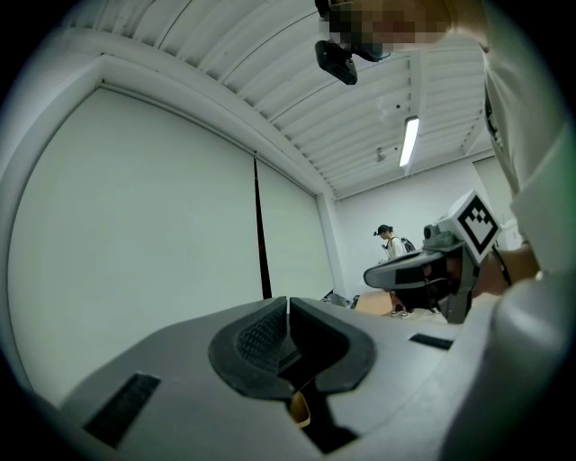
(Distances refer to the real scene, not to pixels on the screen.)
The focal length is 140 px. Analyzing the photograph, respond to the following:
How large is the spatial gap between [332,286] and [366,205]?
222.5cm

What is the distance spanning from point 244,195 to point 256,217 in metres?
0.24

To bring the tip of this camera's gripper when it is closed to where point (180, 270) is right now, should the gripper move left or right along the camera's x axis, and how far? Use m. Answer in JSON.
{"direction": "left", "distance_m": 0.629}

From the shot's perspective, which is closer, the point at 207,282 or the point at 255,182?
the point at 207,282

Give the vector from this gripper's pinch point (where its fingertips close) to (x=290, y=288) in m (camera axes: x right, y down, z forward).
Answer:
(0.019, 0.576, 1.284)

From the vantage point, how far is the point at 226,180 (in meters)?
1.11

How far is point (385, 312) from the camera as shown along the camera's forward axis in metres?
1.25

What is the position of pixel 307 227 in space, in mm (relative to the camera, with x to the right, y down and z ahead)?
(318, -47, 2186)

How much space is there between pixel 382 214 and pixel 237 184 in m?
3.33

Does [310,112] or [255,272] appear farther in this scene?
[310,112]

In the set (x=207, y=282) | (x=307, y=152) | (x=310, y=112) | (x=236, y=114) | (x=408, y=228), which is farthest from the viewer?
(x=408, y=228)

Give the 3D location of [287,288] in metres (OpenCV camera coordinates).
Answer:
(-0.002, 0.614, 1.358)

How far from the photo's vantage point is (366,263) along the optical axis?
3005 mm

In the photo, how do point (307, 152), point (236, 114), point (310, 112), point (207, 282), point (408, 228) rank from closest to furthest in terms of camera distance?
point (207, 282), point (236, 114), point (310, 112), point (307, 152), point (408, 228)

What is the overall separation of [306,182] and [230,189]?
1609 millimetres

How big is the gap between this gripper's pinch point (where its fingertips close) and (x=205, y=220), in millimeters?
971

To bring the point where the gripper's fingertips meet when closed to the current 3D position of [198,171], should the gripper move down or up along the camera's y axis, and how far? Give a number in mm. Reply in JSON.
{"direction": "up", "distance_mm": 508}

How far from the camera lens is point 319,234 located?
2.53m

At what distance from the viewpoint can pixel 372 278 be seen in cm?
16.0

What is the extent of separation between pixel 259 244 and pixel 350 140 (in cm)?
217.9

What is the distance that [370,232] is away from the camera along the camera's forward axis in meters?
3.07

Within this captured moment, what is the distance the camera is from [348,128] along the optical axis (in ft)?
5.40

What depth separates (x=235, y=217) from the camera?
1.10m

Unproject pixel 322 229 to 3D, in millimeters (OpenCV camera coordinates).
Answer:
(722, -22, 2757)

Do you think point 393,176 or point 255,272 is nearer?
point 255,272

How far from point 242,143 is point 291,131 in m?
0.73

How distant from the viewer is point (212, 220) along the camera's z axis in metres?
0.92
